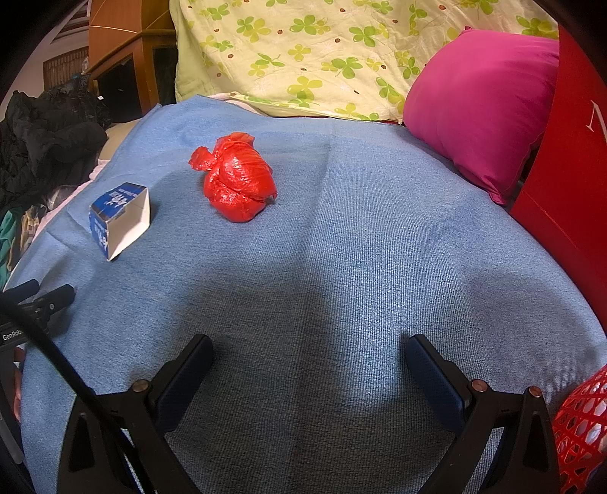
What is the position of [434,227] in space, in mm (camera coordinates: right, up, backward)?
(105, 34, -170)

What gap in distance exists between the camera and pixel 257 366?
0.103 metres

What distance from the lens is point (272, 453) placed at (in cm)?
7.5

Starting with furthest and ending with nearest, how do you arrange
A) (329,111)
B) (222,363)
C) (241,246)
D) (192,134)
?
(329,111)
(192,134)
(241,246)
(222,363)

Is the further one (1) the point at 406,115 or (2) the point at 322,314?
(1) the point at 406,115

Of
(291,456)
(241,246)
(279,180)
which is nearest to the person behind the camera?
(291,456)

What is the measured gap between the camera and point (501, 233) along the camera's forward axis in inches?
6.85

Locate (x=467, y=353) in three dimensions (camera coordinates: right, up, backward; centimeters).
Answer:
(8.9, -4.7, -10.1)

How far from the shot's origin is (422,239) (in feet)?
0.522

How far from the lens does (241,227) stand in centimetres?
17.3

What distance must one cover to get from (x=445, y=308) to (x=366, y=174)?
16.5cm

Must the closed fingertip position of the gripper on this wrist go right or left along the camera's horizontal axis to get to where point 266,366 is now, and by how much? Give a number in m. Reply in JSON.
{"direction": "left", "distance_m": 0.020}

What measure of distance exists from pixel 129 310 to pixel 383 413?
166mm

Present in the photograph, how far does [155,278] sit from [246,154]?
0.113 meters

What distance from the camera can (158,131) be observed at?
38.7 cm

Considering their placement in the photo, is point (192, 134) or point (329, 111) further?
point (329, 111)

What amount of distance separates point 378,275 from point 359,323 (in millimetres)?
36

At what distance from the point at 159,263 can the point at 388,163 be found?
0.878 ft

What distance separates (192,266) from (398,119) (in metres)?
0.700

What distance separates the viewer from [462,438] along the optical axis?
4.0cm

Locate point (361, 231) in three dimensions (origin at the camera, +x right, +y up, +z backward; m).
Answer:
(0.039, 0.027, -0.164)

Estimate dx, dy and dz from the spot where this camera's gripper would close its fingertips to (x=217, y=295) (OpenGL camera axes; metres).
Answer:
(-0.054, 0.020, -0.002)

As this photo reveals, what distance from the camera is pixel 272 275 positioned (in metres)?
0.141

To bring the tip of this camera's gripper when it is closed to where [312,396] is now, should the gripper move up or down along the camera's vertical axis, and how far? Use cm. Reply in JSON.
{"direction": "down", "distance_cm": 2.1}

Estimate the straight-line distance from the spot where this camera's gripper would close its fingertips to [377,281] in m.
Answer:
0.050

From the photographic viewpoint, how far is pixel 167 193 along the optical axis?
23.0cm

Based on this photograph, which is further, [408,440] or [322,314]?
[322,314]
